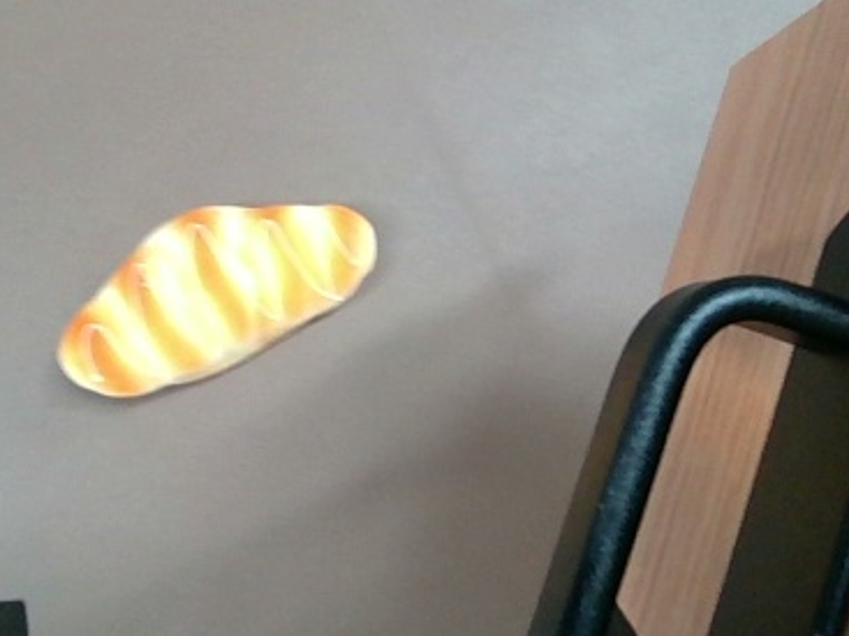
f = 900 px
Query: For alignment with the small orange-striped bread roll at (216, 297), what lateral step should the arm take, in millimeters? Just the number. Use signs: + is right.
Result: -42
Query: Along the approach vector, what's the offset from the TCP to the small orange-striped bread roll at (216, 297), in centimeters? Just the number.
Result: 19.6
